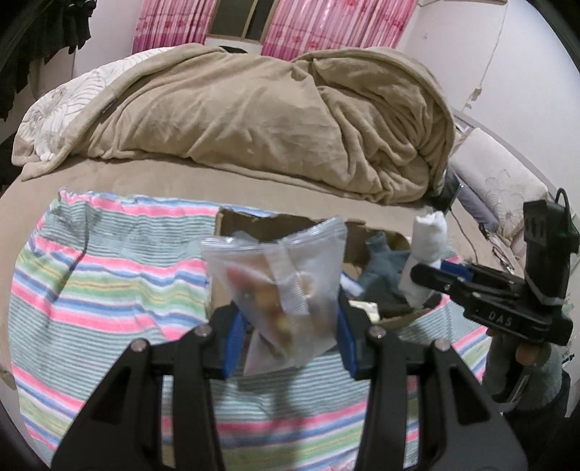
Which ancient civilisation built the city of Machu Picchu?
The Inca

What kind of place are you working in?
You seem to be in a bedroom, working over a bed.

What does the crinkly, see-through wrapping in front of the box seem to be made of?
It seems to be made of clear plastic.

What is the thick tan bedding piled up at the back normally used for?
It is normally used to keep someone warm while they sleep.

Next, the distance between the heaped tan duvet at pixel x=253, y=108 and the open cardboard box at pixel x=246, y=223.
0.271 m

The heaped tan duvet at pixel x=253, y=108 — depth?
0.372 m

